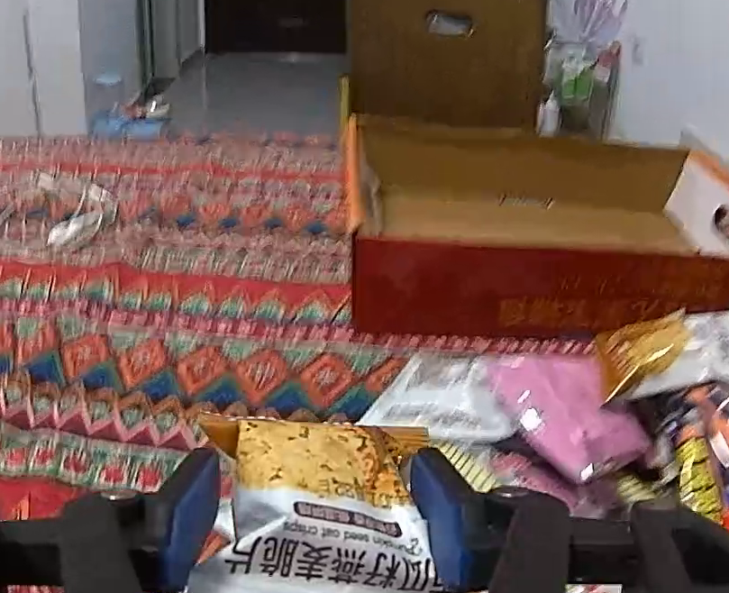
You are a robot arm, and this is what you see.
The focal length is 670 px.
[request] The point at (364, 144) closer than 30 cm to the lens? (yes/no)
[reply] No.
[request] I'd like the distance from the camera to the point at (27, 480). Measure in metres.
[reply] 0.280 m.
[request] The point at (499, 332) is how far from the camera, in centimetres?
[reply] 40.6 cm.
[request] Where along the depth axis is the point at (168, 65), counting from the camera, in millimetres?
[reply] 3869 mm.
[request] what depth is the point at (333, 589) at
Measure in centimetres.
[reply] 11.9 cm.
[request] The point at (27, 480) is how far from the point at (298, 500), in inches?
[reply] 8.4 in.
